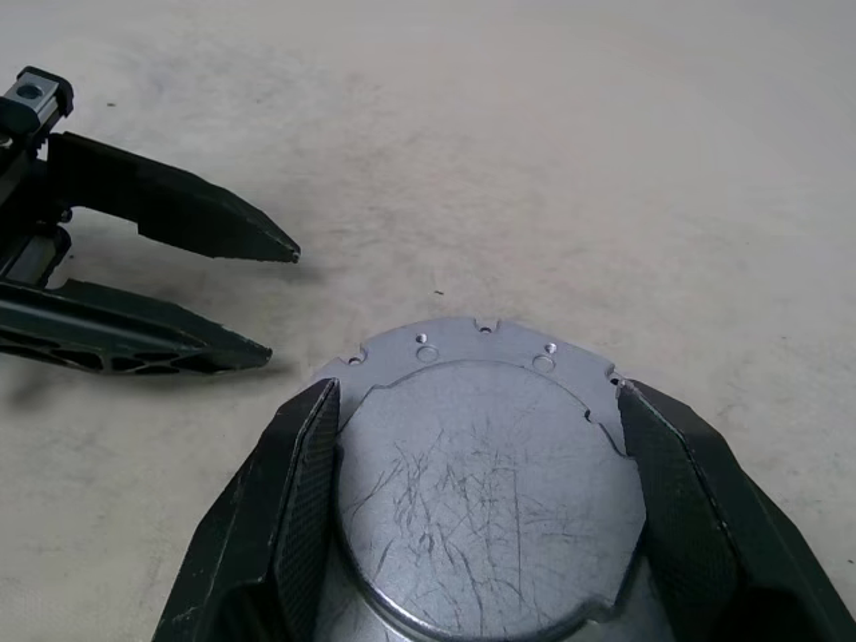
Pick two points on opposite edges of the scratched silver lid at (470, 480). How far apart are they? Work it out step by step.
True size ~ 5.4 cm
Opposite edges: (337, 480), (638, 480)
Apparent size = 638 - 337 = 301 px
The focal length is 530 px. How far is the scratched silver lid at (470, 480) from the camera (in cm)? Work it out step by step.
Distance from the camera = focal length * true size / apparent size = 530 * 5.4 / 301 = 9.5 cm
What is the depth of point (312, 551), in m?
0.079
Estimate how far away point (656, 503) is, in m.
0.086
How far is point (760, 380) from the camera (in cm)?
14.7
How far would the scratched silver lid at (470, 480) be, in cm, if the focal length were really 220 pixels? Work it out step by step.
Distance from the camera = focal length * true size / apparent size = 220 * 5.4 / 301 = 3.9 cm
